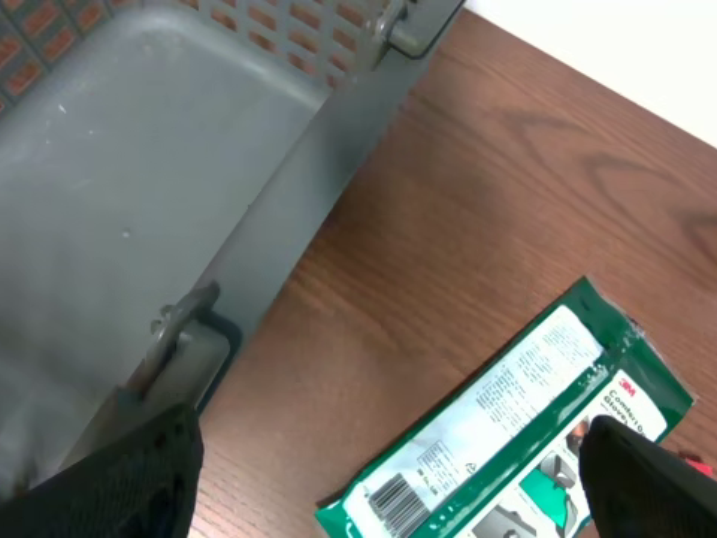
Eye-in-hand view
Splitting the image down the middle and listing items per half, on which half's list, right or left, does the green packet at (475, 478) appear?
=> right
Is the horizontal gap from the green packet at (475, 478) to the right edge bigger than half the image width?
=> no
